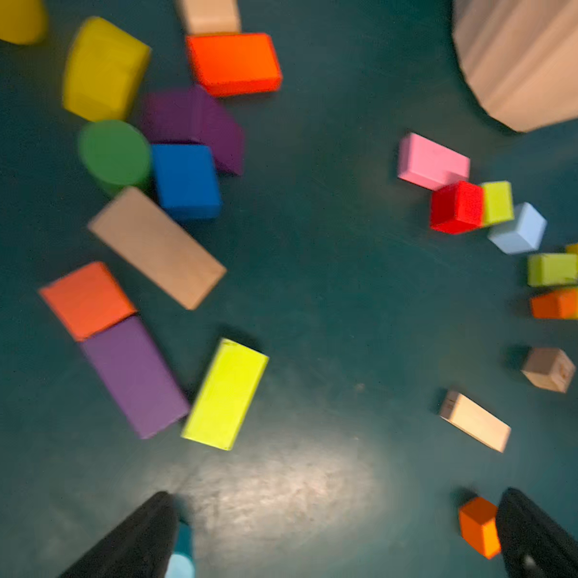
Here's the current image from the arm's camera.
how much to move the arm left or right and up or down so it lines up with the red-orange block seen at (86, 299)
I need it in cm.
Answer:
left: 13.0 cm, then up: 1.8 cm
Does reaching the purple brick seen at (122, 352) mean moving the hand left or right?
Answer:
left
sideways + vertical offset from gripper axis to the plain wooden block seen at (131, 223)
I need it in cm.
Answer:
left: 10.4 cm, then up: 5.2 cm
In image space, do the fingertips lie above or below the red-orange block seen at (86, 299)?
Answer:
below
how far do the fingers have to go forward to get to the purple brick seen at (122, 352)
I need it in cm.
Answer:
8.7 cm
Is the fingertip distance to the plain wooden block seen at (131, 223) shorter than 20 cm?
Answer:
yes
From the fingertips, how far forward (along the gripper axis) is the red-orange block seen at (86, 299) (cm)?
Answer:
9.2 cm
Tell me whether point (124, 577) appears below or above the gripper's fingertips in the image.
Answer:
below
